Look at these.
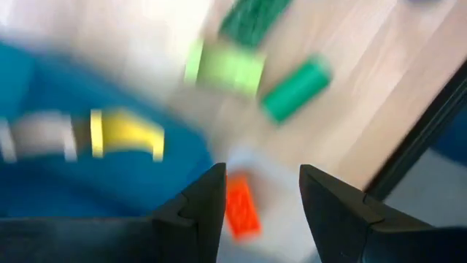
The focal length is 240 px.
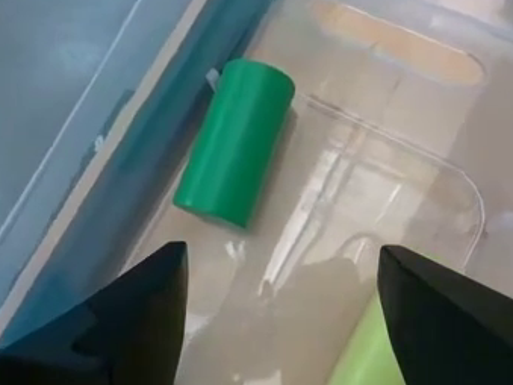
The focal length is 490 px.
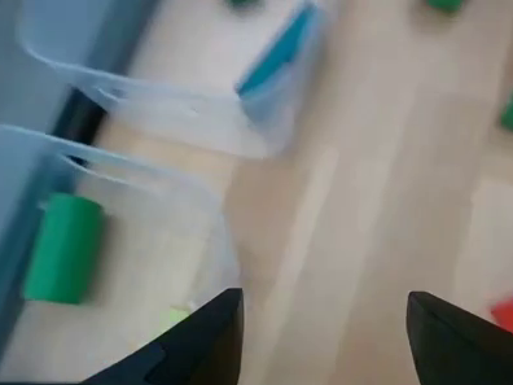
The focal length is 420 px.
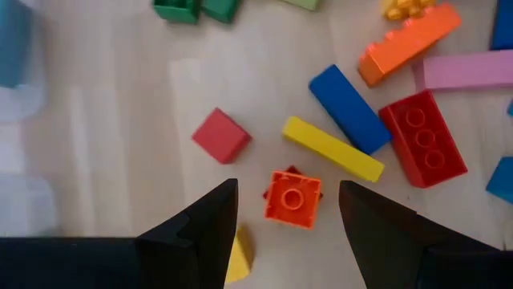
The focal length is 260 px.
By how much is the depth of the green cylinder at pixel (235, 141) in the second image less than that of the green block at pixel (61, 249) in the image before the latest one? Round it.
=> 0.05 m.
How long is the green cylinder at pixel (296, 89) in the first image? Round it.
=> Approx. 0.06 m.
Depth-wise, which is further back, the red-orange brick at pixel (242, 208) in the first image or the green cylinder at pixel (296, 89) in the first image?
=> The red-orange brick.
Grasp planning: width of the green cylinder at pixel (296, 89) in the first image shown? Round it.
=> Approx. 0.03 m.
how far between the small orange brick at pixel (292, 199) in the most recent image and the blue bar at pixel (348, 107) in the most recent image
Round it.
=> Approx. 0.08 m.
